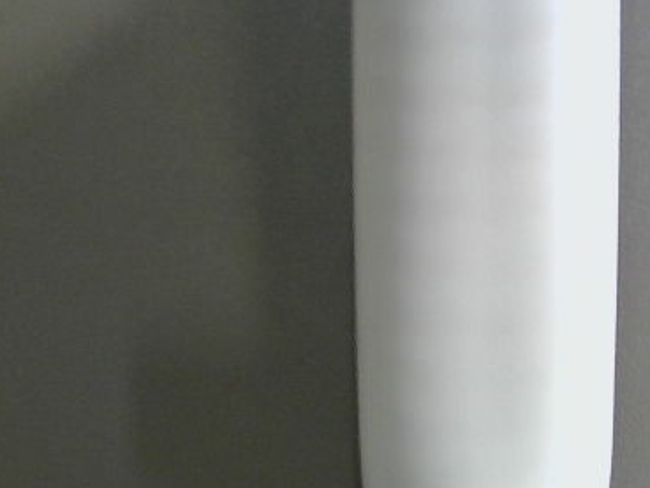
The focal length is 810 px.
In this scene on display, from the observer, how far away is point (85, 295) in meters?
0.191

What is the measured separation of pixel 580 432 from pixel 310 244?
3.25 inches

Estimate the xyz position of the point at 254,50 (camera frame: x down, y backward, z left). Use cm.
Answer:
(-4.3, -18.3, 1.5)

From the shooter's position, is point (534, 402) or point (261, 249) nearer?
point (534, 402)

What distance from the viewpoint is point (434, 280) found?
4.60 inches

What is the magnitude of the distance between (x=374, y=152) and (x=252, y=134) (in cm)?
6.5

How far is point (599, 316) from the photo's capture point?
0.120 metres

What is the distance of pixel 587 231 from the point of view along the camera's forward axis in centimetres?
11.8

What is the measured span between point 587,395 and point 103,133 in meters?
0.123

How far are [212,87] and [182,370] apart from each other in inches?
2.53

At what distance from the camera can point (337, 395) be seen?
0.184 meters

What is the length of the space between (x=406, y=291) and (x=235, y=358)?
7.7 centimetres

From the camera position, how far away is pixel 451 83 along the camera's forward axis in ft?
0.385

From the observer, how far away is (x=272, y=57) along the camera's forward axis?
18.3 centimetres

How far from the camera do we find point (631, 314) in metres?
0.174

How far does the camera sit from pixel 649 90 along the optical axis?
17.2 centimetres

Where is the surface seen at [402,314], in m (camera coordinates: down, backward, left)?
(0.010, -0.120, -0.011)

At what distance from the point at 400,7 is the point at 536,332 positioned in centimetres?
5.2

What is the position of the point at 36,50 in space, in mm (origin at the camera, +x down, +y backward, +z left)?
(-43, -190, 64)

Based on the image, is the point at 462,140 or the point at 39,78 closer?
the point at 462,140
